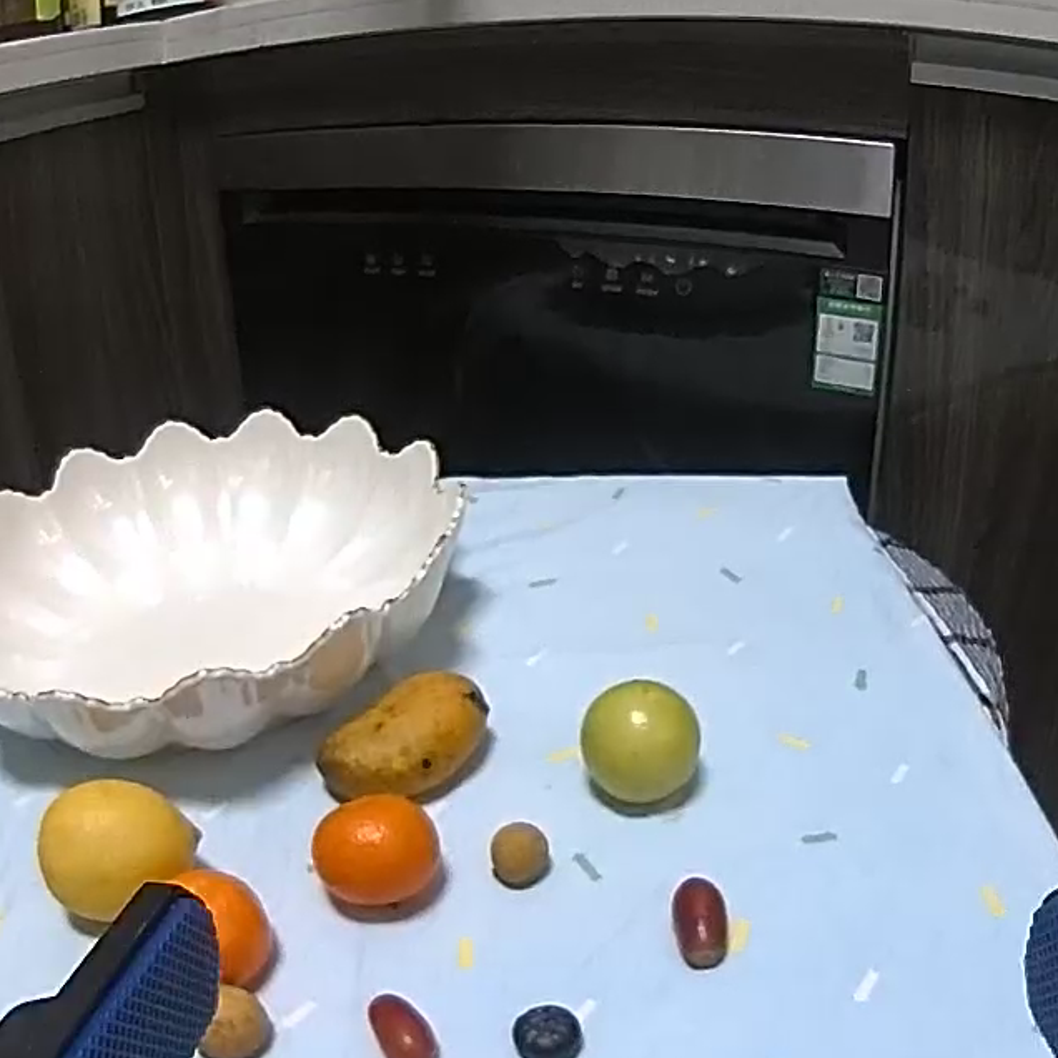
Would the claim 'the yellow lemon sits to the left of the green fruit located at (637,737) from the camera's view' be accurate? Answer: Yes.
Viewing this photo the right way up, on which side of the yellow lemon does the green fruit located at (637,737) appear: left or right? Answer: Right.
